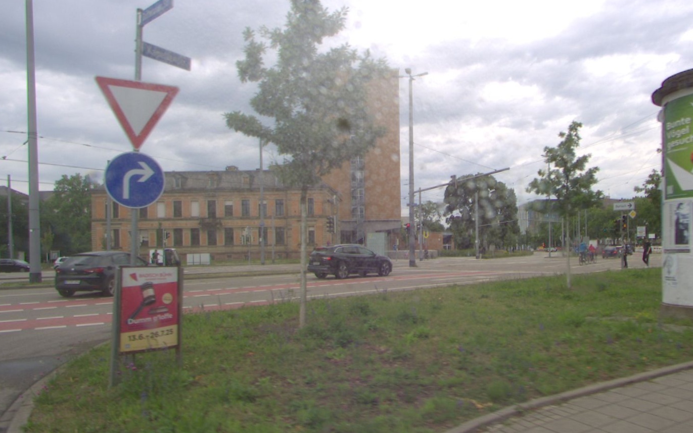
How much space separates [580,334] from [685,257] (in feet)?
7.96

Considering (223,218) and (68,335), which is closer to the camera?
(68,335)

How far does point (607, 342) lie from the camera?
6.46 metres

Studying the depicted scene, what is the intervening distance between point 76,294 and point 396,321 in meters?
13.0

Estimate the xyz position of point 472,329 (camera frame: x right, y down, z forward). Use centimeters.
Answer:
(210, 181, 799)

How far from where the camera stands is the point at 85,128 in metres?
5.52

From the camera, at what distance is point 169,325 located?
5699mm

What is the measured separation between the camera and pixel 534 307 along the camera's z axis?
10696 mm

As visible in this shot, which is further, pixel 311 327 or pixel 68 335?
pixel 68 335

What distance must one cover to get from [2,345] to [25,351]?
2.81 feet

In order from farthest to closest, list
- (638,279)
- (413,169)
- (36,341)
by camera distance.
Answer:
(413,169)
(638,279)
(36,341)

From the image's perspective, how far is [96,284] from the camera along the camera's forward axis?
1649cm

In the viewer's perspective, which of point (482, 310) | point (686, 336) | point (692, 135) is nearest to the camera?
point (686, 336)

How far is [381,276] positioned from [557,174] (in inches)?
456

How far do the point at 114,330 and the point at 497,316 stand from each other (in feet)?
23.9

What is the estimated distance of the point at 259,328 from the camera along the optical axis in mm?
8507

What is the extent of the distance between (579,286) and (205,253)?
59.7m

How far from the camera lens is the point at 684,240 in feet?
25.7

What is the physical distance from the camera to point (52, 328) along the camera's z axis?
399 inches

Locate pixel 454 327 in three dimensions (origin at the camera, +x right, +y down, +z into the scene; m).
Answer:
(1.80, 1.79, 8.09)

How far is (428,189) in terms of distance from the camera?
35322 mm

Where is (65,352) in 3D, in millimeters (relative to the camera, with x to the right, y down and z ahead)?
(-4140, 1967, 7766)

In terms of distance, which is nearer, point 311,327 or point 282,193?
point 311,327
